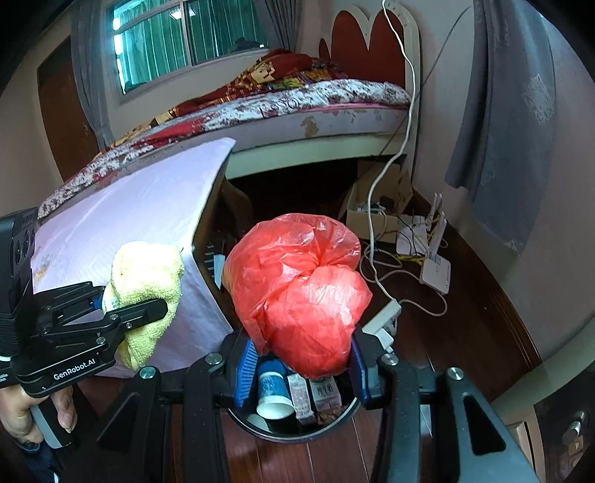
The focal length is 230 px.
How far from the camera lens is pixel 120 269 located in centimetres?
13.3

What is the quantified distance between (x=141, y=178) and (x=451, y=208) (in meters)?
1.074

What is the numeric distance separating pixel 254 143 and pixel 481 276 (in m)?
0.920

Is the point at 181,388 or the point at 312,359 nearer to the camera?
the point at 181,388

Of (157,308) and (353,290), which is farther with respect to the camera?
(157,308)

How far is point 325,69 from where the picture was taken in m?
1.123

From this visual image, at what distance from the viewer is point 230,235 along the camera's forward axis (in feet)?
2.756

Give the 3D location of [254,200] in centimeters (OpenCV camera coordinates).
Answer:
(-22.8, -27.5, 109.6)

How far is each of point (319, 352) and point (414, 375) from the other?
3.8cm

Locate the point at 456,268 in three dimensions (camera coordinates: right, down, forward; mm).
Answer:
(578, 44, 703)

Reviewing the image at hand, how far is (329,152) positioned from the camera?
0.800 metres

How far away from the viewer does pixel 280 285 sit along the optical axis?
0.302 feet

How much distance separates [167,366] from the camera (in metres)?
0.427

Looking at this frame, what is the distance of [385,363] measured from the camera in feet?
0.230

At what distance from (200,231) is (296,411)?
36.9 cm

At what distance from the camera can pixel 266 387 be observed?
391 millimetres

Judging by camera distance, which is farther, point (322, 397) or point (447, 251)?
point (447, 251)

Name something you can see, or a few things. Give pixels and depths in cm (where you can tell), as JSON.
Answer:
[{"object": "bed", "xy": [283, 108], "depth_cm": 65.4}, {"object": "white router", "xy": [435, 268], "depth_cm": 66.9}, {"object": "crumpled red plastic bag", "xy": [298, 290], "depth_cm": 9.0}, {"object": "cardboard box", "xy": [376, 208]}]
